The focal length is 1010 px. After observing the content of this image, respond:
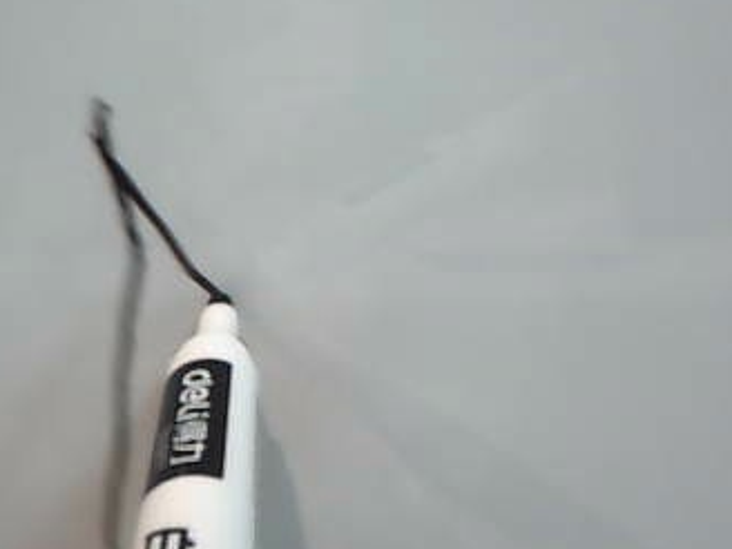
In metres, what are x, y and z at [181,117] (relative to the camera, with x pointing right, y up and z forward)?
(-0.031, 0.027, 0.171)

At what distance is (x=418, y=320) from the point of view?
0.175m

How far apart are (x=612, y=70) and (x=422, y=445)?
0.076m

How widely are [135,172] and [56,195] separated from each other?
0.019m

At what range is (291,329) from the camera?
7.27 inches

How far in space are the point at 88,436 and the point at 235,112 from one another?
0.088 m

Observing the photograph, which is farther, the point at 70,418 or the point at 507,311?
the point at 70,418

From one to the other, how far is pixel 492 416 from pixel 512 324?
0.019 metres

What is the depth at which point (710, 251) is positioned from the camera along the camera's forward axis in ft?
0.512

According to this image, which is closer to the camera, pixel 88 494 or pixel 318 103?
pixel 318 103

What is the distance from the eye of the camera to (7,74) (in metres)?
0.178

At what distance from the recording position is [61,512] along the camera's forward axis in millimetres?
231

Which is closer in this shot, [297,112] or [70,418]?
[297,112]

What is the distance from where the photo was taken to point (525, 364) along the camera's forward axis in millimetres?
173

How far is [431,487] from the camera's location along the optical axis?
192mm

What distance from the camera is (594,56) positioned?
14.9cm

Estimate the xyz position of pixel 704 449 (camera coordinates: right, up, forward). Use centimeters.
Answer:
(5.4, -2.8, 17.0)

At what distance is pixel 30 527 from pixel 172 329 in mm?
80

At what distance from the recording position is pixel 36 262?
0.645 ft

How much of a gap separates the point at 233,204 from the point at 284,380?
37 mm

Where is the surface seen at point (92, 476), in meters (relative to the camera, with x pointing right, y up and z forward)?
(-0.061, -0.045, 0.222)
